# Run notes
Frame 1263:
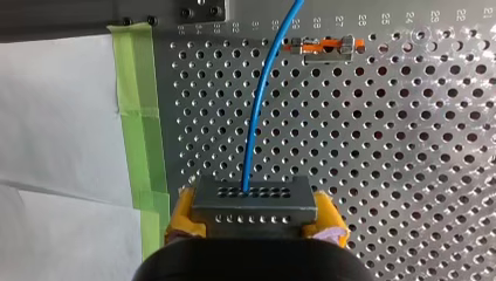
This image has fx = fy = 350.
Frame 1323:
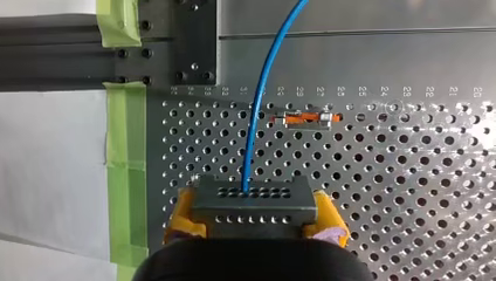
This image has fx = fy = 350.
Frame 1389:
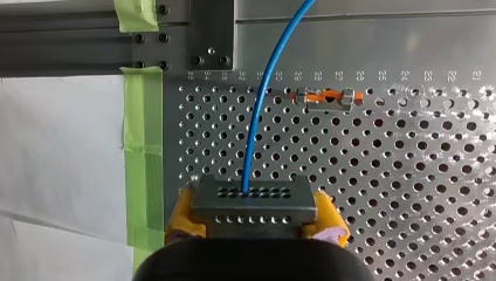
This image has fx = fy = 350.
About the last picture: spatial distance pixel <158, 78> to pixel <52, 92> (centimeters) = 15.1
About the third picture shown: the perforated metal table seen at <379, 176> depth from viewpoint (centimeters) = 34.9
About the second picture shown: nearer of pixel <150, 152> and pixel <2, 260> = pixel <150, 152>
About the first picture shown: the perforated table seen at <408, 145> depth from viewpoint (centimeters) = 33.7
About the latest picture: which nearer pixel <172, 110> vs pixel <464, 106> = pixel <464, 106>
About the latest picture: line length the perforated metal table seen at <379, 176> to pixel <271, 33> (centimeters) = 18.1
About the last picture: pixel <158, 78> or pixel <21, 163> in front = pixel <158, 78>
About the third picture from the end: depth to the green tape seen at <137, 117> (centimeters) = 40.9
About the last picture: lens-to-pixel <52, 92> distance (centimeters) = 44.5
